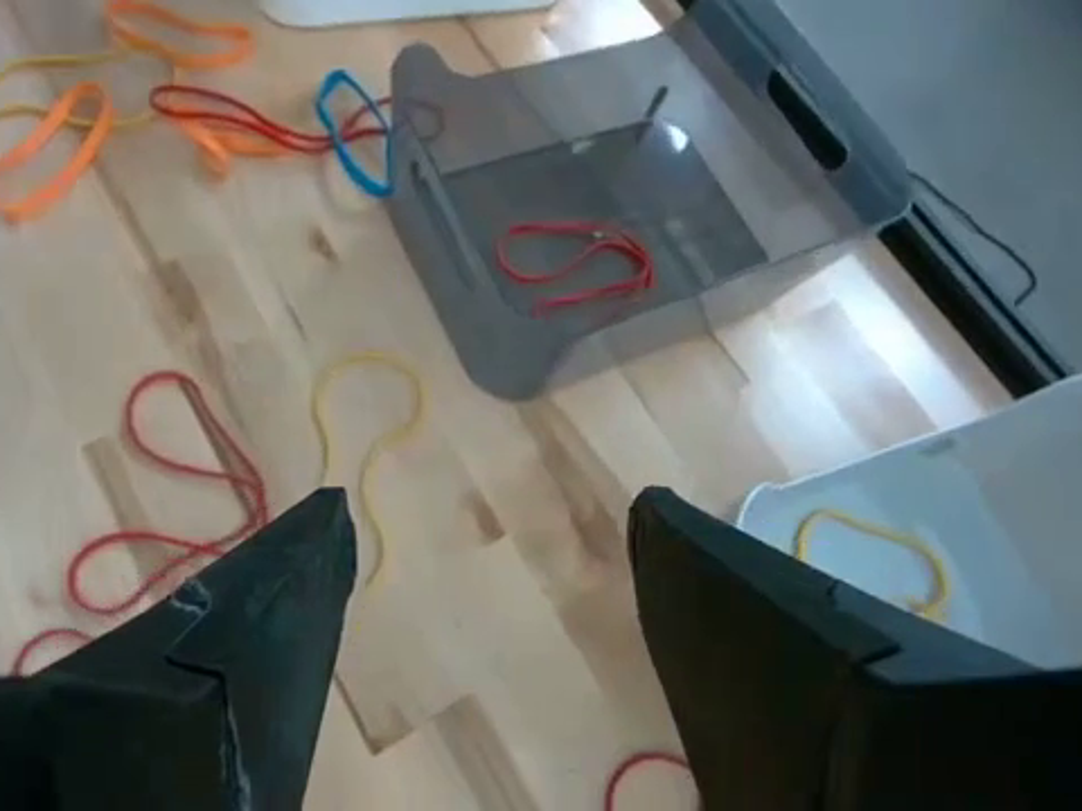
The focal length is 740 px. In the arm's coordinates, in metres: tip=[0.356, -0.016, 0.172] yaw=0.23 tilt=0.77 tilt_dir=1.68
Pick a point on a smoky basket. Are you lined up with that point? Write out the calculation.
Smoky basket: at (663, 215)
Where the gripper would land if lowered straight down: (404, 639)
Offset right in the image ≈ 0.130 m
Offset up in the image ≈ 0.209 m
Image right, in the arm's axes = (cos(yaw), sin(yaw)) = (cos(0.23), sin(0.23)) = (0.974, 0.228)
Image up, in the arm's axes = (-sin(yaw), cos(yaw)) = (-0.228, 0.974)
Move = offset right × image right + offset up × image up = 0.130 × (0.974, 0.228) + 0.209 × (-0.228, 0.974) = (0.079, 0.233) m
Goal = tip + move = (0.356, -0.016) + (0.079, 0.233) = (0.435, 0.217) m
Distance to move = √(0.079² + 0.233²) = 0.246 m
Lined up (within 0.02 m)? 0.246 ≥ 0.02, so no
